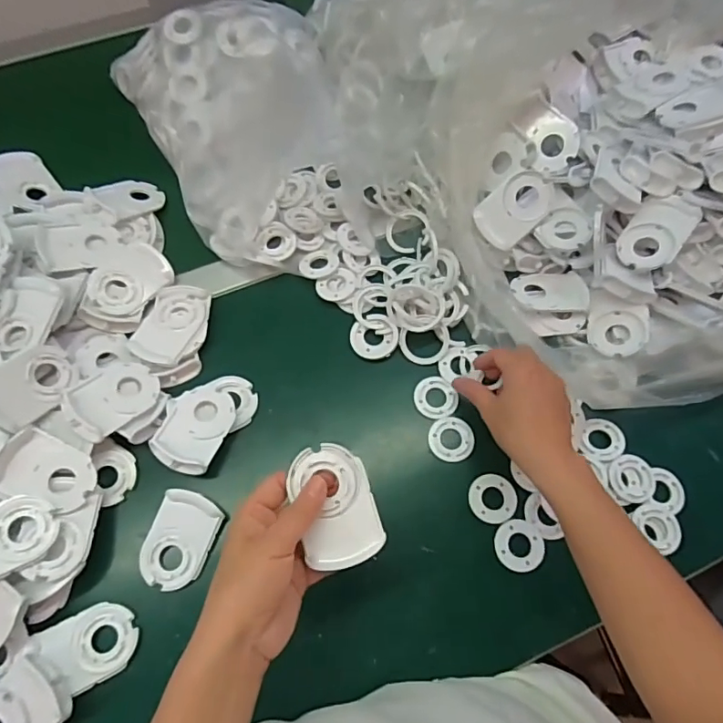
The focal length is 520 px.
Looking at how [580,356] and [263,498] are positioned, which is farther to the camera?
[580,356]

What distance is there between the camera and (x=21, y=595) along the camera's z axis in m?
0.416

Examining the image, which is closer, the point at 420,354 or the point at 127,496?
the point at 127,496

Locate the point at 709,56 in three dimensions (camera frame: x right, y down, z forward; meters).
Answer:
(0.423, -0.370, 0.630)

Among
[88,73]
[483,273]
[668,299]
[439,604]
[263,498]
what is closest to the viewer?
[263,498]

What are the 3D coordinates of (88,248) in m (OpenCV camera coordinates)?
(-0.289, -0.120, 0.554)

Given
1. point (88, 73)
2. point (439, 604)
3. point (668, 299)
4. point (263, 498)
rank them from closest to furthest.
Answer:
point (263, 498), point (439, 604), point (668, 299), point (88, 73)

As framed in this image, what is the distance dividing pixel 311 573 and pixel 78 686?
0.226 meters

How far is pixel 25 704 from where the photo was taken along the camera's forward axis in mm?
403

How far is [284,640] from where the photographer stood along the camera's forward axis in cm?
33.1

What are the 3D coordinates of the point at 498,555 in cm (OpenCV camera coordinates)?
(12.4, 17.6, 46.9)

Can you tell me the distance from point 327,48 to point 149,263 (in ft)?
1.119

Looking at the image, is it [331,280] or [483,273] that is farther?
[331,280]

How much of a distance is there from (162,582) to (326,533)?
192 millimetres

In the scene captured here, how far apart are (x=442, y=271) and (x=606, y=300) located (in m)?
0.179

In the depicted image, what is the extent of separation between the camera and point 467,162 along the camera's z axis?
51.2cm

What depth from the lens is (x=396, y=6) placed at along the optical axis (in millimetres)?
576

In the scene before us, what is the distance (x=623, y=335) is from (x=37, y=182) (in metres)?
0.684

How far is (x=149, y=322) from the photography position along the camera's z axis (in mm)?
542

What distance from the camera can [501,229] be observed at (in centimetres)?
54.8

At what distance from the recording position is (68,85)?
72.6 cm

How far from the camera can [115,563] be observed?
46.8 centimetres

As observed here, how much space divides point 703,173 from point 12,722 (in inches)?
30.96
